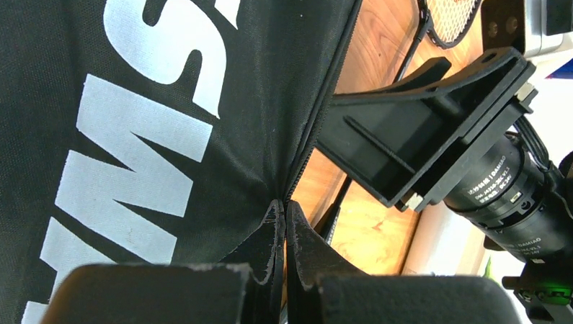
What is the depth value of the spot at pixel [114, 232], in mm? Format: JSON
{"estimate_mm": 155}
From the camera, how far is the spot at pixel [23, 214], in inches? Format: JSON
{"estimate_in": 5.1}
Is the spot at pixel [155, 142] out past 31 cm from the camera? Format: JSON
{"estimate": false}
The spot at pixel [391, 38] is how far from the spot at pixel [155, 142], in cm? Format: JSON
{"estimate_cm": 24.4}
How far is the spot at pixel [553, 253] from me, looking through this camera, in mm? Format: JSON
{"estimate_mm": 192}
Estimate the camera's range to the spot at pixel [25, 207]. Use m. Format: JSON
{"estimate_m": 0.128}
